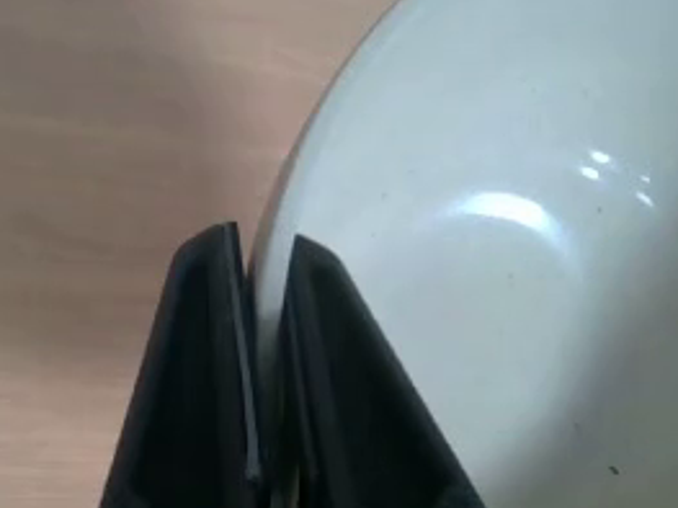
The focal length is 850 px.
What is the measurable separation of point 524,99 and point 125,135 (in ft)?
0.454

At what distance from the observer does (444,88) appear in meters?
0.162

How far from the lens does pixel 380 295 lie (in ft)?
0.561

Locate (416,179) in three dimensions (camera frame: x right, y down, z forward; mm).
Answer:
(14, -14, 170)

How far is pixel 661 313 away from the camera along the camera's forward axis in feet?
0.643

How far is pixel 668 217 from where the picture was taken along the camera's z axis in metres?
0.194

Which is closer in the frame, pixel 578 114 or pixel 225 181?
pixel 578 114

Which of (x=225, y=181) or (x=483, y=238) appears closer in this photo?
(x=483, y=238)

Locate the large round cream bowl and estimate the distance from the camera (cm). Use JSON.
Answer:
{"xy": [661, 341], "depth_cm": 19.6}

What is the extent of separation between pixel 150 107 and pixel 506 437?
157 millimetres

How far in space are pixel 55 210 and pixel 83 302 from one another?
3.0 cm

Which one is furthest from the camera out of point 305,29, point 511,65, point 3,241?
point 305,29

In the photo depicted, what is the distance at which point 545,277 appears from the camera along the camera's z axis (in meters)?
0.191

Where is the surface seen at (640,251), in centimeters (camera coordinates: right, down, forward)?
(6.4, 0.0, 19.5)

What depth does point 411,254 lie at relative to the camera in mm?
175

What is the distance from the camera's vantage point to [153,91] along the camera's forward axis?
0.277 meters

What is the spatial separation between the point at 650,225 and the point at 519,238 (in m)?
0.029

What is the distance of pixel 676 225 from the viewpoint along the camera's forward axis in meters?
0.194
